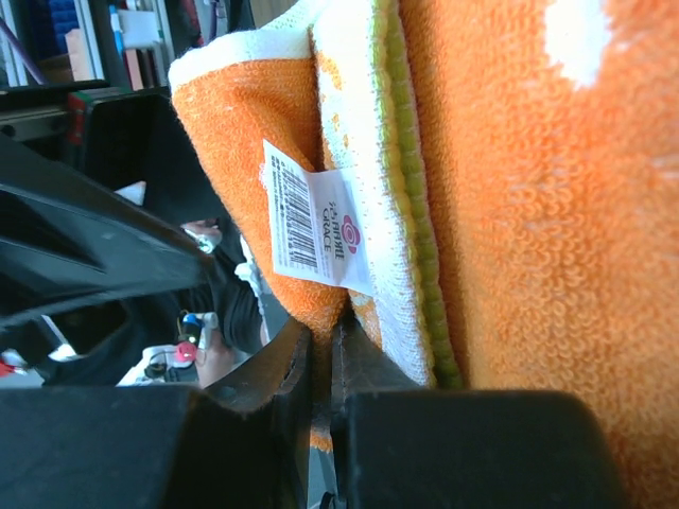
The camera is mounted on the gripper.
Should you shift left or right to be lined up with the orange towel seen at [547, 100]?
Answer:
Right
What's the depth of the white barcode label seen at [316, 233] in this frame (cm)?
Answer:
11.2 centimetres
